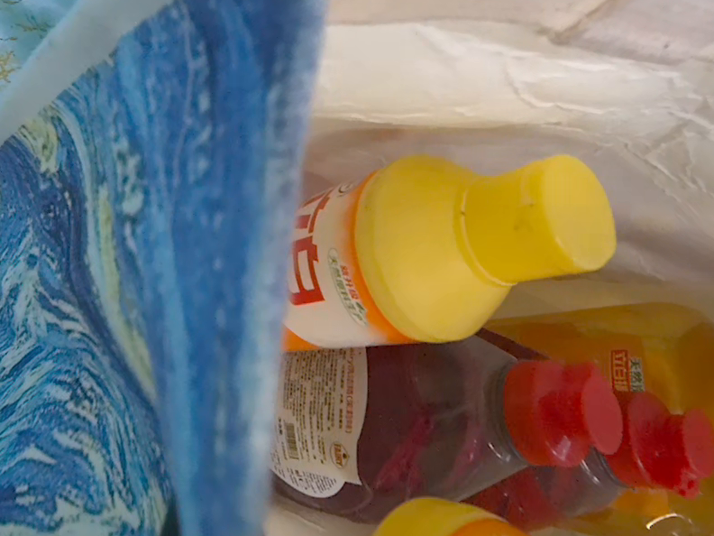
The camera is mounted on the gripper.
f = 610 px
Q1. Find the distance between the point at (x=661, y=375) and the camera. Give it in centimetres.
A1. 31.5

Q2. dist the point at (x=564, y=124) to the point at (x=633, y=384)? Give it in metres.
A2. 0.161

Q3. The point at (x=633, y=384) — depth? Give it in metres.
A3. 0.317

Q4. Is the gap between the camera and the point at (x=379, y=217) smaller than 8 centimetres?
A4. no

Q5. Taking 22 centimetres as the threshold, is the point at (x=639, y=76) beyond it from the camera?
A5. no

